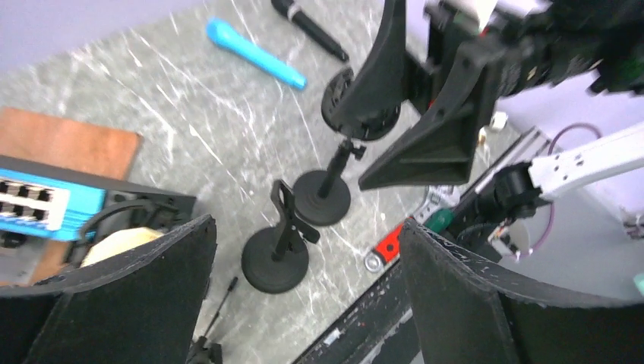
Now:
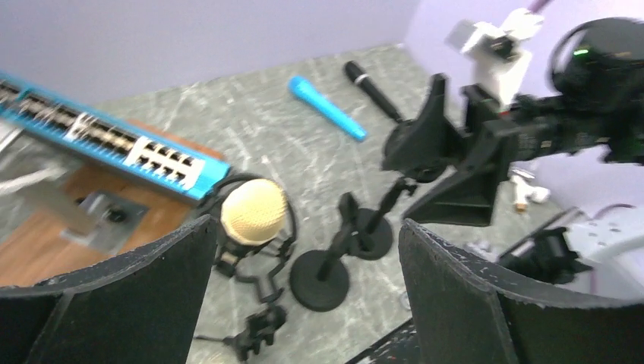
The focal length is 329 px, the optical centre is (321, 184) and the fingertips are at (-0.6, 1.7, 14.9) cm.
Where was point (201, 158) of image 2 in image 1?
[65, 187]
